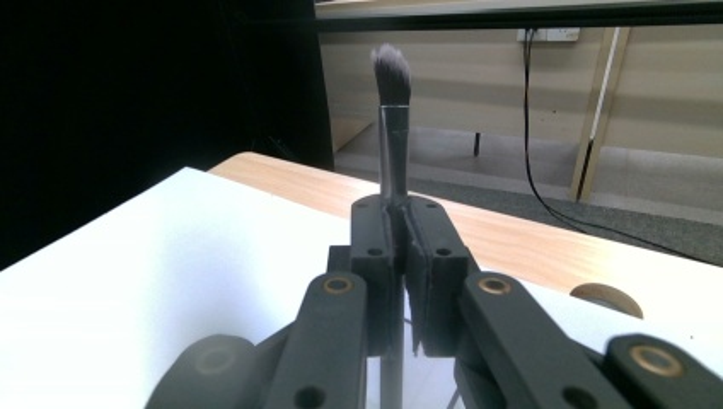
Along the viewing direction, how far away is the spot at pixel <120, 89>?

The distance from the camera to the spot at pixel <120, 89> is 92 centimetres.

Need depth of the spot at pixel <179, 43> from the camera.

The z-distance from the camera to the spot at pixel <179, 43> is 104 centimetres.

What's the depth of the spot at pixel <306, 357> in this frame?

The estimated depth of the spot at pixel <306, 357> from the camera is 5 centimetres.

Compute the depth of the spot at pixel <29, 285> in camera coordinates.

The spot at pixel <29, 285> lies at roughly 38 centimetres from the camera.

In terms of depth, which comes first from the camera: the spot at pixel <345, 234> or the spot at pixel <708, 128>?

Of the spot at pixel <345, 234> and the spot at pixel <708, 128>, nearest the camera position is the spot at pixel <345, 234>.

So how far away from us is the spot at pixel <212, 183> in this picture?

From where the picture was taken, the spot at pixel <212, 183> is about 50 centimetres away.

